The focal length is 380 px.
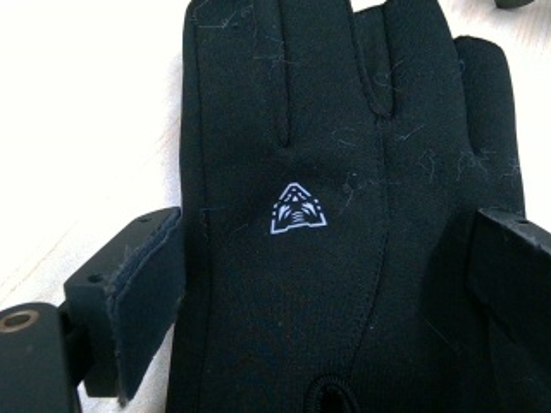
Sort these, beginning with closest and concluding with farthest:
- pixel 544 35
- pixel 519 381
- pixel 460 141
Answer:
pixel 519 381 < pixel 460 141 < pixel 544 35

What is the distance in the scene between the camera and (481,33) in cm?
15.3

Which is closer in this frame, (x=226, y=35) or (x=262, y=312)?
(x=262, y=312)

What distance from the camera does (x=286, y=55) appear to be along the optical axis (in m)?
0.113

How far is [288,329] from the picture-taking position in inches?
3.22

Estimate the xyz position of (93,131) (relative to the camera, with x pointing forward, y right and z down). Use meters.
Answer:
(0.128, -0.061, -0.025)

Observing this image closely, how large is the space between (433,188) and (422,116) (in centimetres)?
2.1

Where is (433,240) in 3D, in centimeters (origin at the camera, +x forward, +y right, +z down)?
(9.1, 3.9, 0.8)

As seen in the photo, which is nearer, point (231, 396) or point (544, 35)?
point (231, 396)

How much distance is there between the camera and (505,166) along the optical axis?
9.8 cm

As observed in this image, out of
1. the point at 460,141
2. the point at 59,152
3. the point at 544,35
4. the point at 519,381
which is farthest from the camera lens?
the point at 544,35

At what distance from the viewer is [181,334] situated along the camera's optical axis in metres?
0.088

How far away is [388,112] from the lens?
0.104m

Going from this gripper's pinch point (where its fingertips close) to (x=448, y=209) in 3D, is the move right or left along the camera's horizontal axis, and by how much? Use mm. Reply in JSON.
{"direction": "right", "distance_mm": 29}

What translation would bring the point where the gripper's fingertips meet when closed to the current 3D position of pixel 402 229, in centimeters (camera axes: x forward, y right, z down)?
(-2.1, 1.7, -0.2)

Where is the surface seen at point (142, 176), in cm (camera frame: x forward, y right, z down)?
(12.2, -4.3, -1.0)

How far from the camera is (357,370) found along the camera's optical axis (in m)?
0.080

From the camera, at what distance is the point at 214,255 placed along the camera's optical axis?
92 mm

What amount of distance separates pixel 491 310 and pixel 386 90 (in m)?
0.066

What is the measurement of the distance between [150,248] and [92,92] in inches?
3.41

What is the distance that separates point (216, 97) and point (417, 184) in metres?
0.061

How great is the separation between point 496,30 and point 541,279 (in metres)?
0.131

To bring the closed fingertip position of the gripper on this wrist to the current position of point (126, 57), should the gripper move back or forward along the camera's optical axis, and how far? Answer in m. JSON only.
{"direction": "forward", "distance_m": 0.028}

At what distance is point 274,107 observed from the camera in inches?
4.14

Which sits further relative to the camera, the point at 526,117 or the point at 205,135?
the point at 526,117

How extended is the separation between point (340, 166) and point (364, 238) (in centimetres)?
2.0

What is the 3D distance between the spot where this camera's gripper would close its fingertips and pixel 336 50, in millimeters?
56
